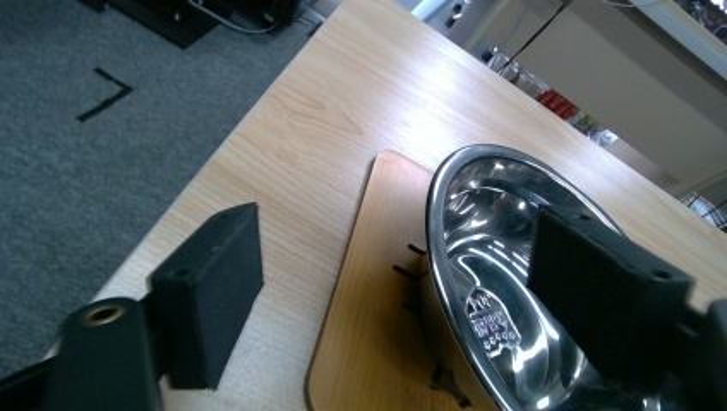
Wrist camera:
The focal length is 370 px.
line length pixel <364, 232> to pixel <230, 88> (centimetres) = 106
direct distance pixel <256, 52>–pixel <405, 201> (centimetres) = 121
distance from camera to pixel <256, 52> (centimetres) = 123
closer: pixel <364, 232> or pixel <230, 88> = pixel <364, 232>
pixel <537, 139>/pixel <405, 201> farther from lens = pixel <537, 139>
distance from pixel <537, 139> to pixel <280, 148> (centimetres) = 24
